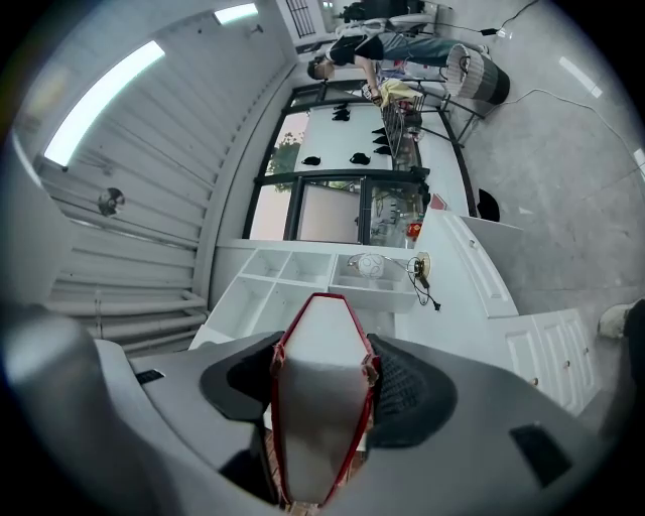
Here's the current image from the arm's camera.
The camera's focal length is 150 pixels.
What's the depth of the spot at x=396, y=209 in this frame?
Roughly 177.6cm
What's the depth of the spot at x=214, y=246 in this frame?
Roughly 162.5cm
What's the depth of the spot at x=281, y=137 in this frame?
Roughly 231.1cm
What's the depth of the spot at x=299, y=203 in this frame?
Roughly 188.5cm
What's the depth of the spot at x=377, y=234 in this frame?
Roughly 180.4cm
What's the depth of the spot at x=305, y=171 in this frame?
Roughly 189.6cm
